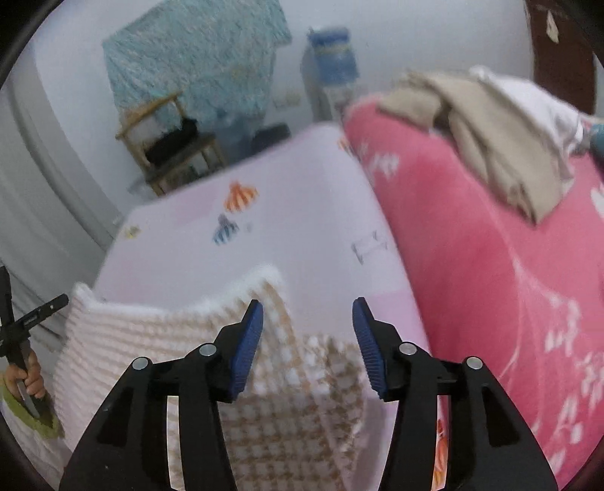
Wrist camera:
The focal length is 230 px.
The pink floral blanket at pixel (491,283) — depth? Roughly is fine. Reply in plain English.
About 14 cm.
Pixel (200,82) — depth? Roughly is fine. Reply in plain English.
About 110 cm.
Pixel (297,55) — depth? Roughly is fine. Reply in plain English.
About 108 cm.
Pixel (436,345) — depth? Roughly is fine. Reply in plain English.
About 16 cm.
